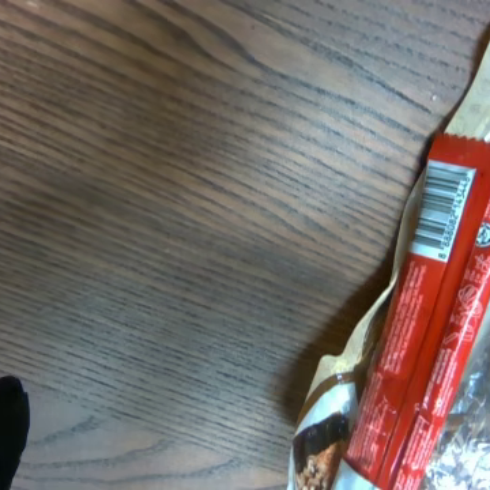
Toward which side edge of the image should the barcode be moved to line up with the gripper? Answer: Left.
Does the straight-line distance between the gripper's fingertips and the red bar wrapper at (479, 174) exceed 5 centimeters? Answer: Yes.
Does pushing the gripper 20 centimeters ahead make its fingertips overshoot the barcode? Answer: Yes.
